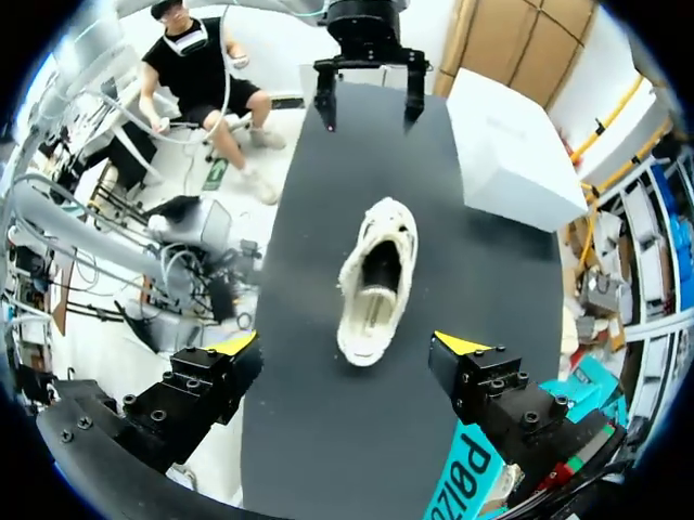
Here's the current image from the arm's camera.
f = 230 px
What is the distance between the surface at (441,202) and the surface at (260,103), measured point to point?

Roughly 1.101 metres.

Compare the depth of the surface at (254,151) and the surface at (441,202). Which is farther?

The surface at (254,151).

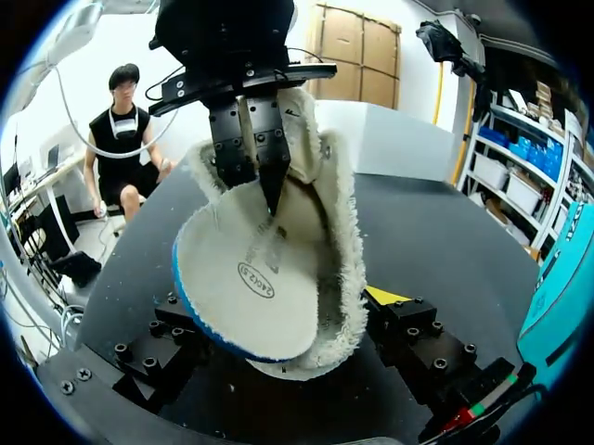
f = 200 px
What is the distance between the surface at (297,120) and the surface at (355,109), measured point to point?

Roughly 0.288 metres.

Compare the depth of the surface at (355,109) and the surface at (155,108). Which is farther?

The surface at (355,109).

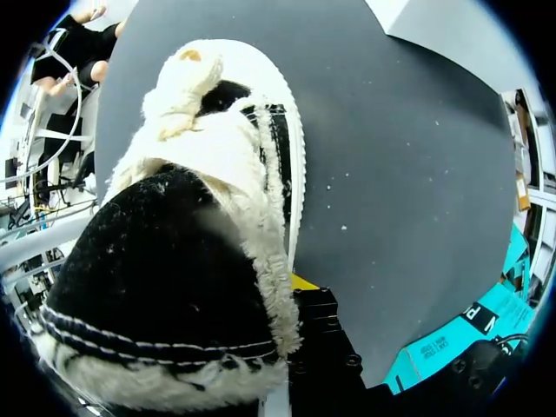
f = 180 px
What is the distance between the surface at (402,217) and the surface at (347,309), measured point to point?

Roughly 0.099 metres.

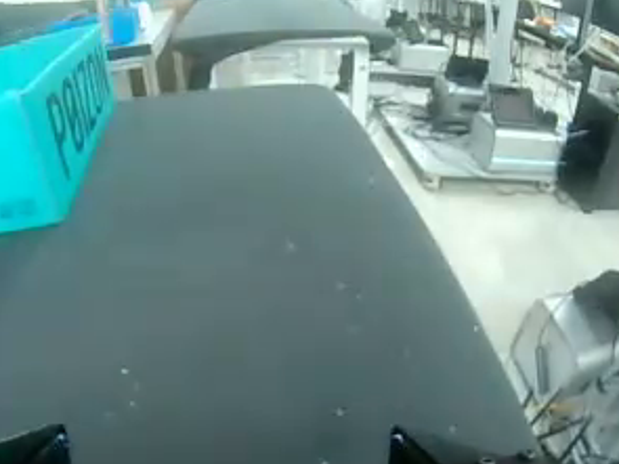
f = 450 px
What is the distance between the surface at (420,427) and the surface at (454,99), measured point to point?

Roughly 2.228 metres.

